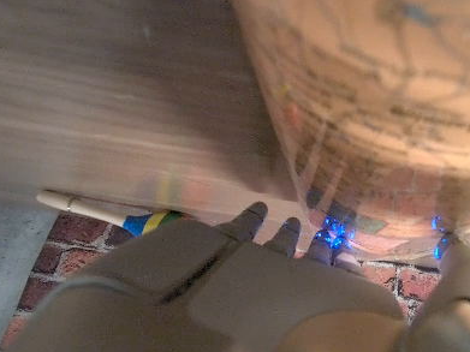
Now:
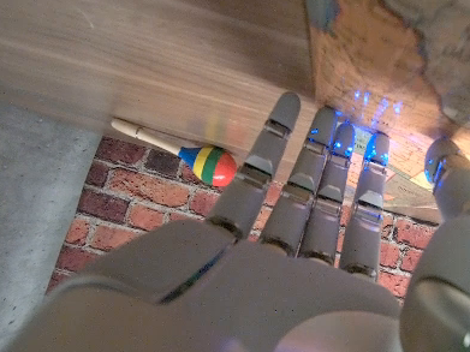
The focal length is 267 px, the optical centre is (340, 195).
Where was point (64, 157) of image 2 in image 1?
[11, 244]
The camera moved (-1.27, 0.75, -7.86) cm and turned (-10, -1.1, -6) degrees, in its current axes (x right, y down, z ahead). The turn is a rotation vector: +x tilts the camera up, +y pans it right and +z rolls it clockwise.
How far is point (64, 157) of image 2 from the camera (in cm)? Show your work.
Match in image 1: (11, 244)
Lens distortion: small
Corrected for the turn = (11, 244) rotated by (10, 1.1, 6) degrees = (24, 163)
Shift in x = 24 - 64 = -40 px
Pixels from centre = 24 - 340 = -316 px
Depth = (focal length * move right - pixels from centre * move ahead) / shift = (267 * (-1.27) - (-316) * (-7.86)) / (-40) = (-339.09 - 2483.76) / (-40) = -2822.85 / (-40) = 70.6 cm
